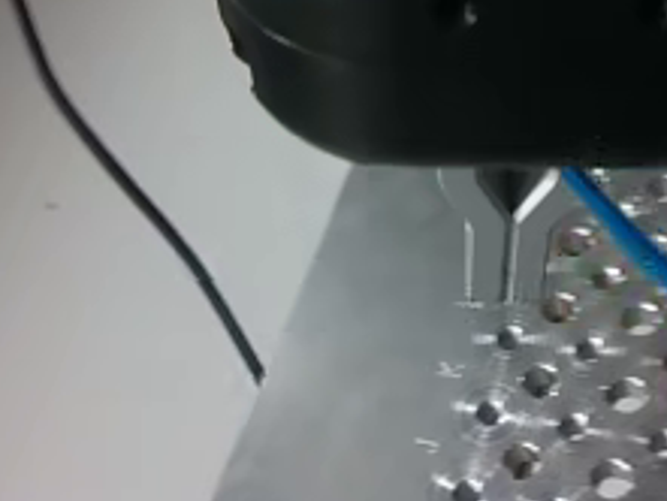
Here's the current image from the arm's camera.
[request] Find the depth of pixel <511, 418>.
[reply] approx. 210 mm
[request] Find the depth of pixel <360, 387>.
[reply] approx. 230 mm
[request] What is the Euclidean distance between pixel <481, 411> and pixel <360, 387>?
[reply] approx. 32 mm
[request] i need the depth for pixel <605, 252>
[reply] approx. 226 mm
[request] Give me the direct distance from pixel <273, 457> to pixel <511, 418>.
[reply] approx. 59 mm
